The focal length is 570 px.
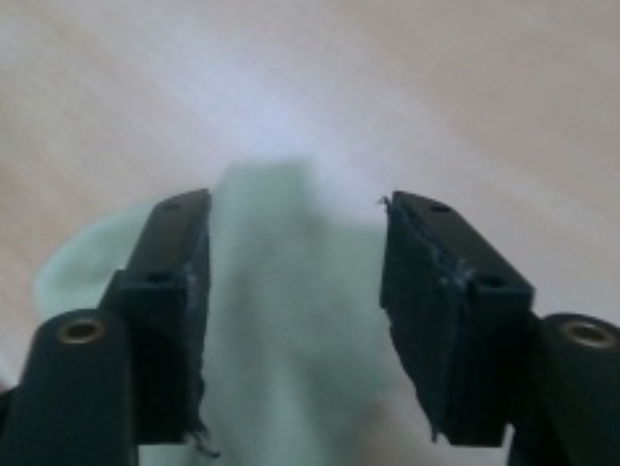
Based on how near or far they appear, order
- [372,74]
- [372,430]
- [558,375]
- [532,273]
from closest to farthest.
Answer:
[558,375] → [372,430] → [532,273] → [372,74]

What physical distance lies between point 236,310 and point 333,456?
0.05 m

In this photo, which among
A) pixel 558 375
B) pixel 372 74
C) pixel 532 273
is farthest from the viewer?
pixel 372 74

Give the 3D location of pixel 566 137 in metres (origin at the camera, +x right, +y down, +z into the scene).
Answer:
(0.082, -0.031, 0.194)

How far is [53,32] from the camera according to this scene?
195 millimetres

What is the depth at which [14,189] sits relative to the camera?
0.17 metres

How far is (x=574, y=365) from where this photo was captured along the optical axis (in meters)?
0.07

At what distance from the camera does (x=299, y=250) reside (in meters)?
0.17

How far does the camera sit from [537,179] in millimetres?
187

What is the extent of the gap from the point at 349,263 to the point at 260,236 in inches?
1.09

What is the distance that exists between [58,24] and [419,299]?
0.569ft

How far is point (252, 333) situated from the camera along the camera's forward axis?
161 mm

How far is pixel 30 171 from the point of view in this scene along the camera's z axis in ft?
0.57

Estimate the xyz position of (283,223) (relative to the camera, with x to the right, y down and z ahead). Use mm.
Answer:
(-9, -3, 174)

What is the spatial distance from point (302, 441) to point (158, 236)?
3.40 inches

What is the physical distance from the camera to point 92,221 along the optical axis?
0.553 feet

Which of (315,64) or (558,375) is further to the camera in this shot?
(315,64)

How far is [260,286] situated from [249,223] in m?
0.02

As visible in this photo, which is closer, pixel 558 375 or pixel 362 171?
pixel 558 375

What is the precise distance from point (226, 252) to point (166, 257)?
0.09m

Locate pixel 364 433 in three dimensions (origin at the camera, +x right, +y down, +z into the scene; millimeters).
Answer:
(14, 53, 153)

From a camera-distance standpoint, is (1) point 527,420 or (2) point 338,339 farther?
(2) point 338,339

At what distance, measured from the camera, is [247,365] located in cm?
15.7
